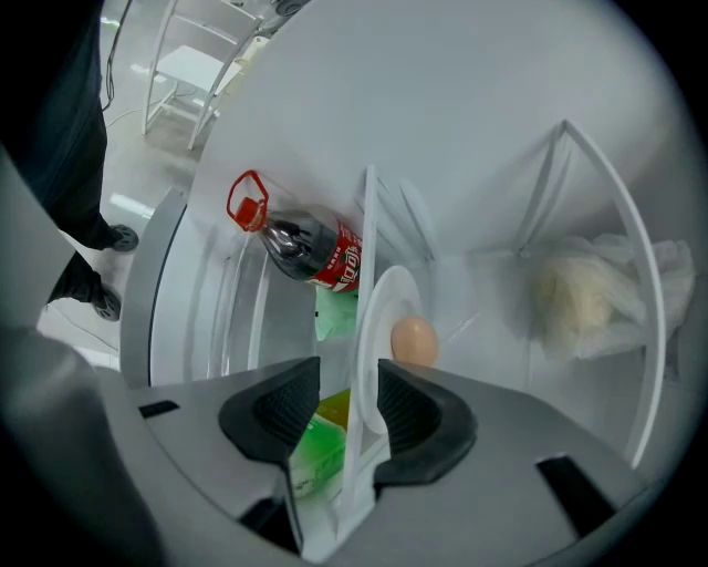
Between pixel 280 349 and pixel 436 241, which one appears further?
pixel 280 349

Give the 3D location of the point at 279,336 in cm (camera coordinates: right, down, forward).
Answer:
(-17.5, 13.2, 36.5)

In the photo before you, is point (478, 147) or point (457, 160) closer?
point (478, 147)

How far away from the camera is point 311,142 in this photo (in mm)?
131

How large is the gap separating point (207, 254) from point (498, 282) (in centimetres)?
58.3

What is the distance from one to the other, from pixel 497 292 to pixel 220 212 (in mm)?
540

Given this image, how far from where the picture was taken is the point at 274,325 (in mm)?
363

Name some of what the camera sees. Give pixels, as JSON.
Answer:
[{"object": "bag", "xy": [582, 298]}, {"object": "plate", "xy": [392, 296]}]

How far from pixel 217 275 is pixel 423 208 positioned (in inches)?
14.77

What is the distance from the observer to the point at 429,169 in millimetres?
151

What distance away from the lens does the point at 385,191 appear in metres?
0.187

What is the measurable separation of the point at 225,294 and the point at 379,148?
12.64 inches

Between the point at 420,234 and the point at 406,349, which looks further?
the point at 420,234

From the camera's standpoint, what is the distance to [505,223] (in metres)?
0.205

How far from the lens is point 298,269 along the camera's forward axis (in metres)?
0.202

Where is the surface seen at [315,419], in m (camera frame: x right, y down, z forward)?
(-0.056, 0.206, 0.203)

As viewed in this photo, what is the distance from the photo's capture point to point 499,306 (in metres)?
0.274

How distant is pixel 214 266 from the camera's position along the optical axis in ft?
0.876
